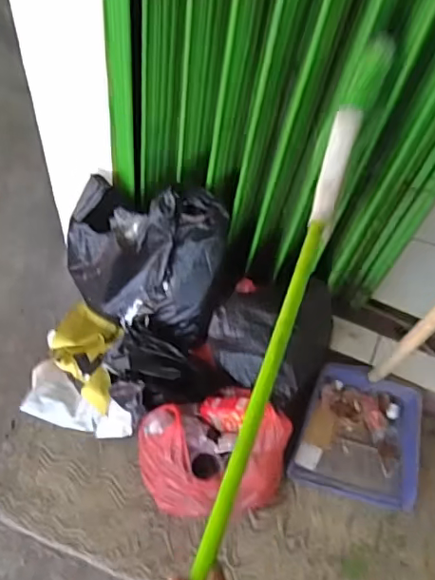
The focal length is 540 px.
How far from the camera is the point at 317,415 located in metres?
1.35

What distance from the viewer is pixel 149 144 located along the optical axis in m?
1.16

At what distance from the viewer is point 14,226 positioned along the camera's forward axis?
1.57 meters

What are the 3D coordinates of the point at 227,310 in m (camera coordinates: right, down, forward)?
(0.019, 0.044, 1.130)

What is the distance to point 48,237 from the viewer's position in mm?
1476

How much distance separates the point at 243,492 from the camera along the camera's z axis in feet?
3.71

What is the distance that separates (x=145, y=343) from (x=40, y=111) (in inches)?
20.78

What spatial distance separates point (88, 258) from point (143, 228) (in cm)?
20.3

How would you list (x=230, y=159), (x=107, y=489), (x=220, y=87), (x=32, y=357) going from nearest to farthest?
1. (x=220, y=87)
2. (x=230, y=159)
3. (x=107, y=489)
4. (x=32, y=357)

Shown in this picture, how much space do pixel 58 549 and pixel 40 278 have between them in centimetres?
71.2

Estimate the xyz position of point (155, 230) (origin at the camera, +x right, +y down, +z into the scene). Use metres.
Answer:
(-0.129, -0.119, 1.122)

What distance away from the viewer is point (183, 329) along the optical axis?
119.4 centimetres

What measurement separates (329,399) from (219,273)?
45.2 centimetres

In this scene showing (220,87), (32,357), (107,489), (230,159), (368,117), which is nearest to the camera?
(368,117)

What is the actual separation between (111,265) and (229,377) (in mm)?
356

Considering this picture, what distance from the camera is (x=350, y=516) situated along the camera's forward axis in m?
1.26

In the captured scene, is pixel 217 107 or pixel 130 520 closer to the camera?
pixel 217 107

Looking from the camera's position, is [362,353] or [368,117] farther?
[362,353]

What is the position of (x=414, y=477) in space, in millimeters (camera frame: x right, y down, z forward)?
(472, 452, 1288)

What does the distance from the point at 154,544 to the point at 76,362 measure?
456mm

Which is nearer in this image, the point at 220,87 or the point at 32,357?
the point at 220,87

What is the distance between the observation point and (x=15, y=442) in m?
1.25

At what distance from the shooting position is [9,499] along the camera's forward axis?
1.20m
